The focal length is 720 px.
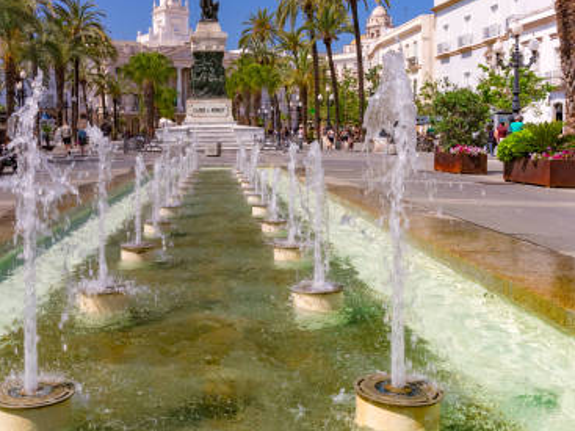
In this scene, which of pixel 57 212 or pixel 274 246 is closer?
pixel 274 246

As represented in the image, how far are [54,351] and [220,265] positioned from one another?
268 centimetres

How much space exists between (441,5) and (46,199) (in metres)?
46.9

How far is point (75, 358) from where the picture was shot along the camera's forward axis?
12.9 feet

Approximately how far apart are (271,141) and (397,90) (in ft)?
150

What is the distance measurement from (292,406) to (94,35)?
4589 cm

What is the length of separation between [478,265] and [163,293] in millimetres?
2410

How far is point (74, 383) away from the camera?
3.37 metres

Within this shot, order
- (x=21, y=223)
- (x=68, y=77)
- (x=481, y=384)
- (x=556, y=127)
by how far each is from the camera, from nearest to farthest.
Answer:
(x=481, y=384) → (x=21, y=223) → (x=556, y=127) → (x=68, y=77)

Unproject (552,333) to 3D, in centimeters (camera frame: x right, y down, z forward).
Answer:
(157, 70, 447)

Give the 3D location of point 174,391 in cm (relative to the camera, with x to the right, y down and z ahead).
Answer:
(-55, 85, 346)

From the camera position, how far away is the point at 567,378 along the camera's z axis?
152 inches

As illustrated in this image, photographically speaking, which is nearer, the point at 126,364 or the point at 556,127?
the point at 126,364

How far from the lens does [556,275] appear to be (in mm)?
5295

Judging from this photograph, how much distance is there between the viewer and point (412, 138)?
15.5 feet

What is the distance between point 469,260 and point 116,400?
3.38 m

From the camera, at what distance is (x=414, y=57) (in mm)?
57695

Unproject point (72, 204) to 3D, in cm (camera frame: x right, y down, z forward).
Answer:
(-303, -15, 986)

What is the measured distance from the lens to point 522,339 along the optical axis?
4.49 m

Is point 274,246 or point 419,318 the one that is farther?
point 274,246

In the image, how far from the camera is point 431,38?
5600cm

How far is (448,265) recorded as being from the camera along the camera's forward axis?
6.32 m

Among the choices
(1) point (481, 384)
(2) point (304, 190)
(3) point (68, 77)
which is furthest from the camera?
(3) point (68, 77)
